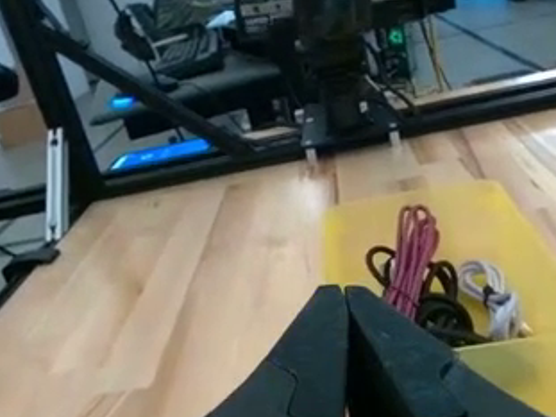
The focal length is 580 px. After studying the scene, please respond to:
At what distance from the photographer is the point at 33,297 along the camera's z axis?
0.564 m

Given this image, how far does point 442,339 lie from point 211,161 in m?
0.513

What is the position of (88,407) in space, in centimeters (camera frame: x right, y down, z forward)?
(-12.7, 13.3, 39.0)

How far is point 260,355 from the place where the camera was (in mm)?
400

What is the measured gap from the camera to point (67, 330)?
492 mm

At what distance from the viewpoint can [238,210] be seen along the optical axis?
0.646 meters

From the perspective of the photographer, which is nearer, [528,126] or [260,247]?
[260,247]

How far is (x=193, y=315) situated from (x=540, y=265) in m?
0.266

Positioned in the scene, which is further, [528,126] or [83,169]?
[83,169]

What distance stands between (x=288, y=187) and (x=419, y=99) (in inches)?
10.20

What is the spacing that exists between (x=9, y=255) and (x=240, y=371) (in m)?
0.409

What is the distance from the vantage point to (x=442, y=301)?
34.8 centimetres

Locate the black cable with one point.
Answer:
(444,317)

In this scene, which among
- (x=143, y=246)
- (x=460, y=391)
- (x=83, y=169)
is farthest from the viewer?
(x=83, y=169)

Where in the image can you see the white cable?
(494, 299)

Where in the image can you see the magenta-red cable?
[410, 255]

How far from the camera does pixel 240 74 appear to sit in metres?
1.083

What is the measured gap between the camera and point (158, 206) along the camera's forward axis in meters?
0.718

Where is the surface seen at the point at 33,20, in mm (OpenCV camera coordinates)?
(-296, -227, 703)

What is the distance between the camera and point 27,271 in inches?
24.74
